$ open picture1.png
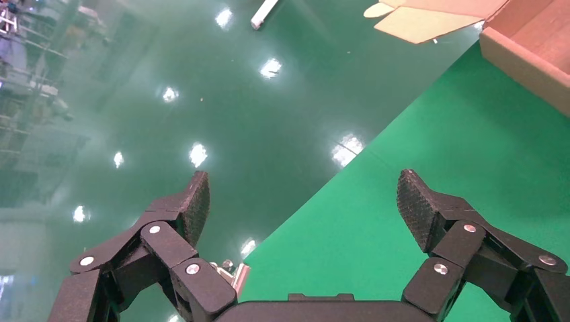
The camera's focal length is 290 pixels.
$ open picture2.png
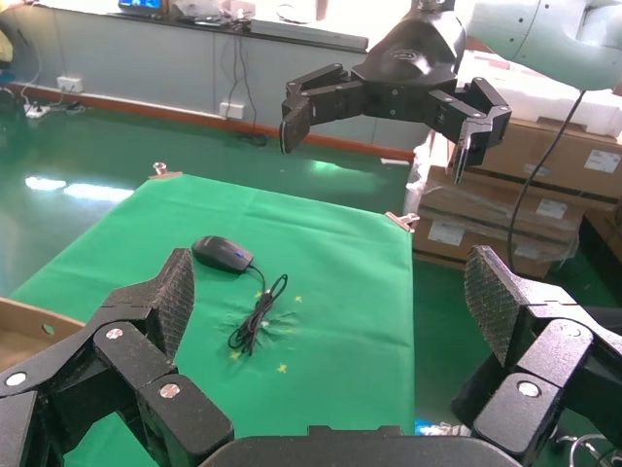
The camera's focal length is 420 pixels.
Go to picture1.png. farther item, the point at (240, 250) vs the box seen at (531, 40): the point at (240, 250)
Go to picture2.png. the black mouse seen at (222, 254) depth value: 677 millimeters
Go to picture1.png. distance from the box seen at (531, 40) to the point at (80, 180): 1112 millimeters
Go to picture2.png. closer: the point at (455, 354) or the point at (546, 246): the point at (455, 354)
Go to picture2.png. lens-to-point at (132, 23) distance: 2751 millimeters
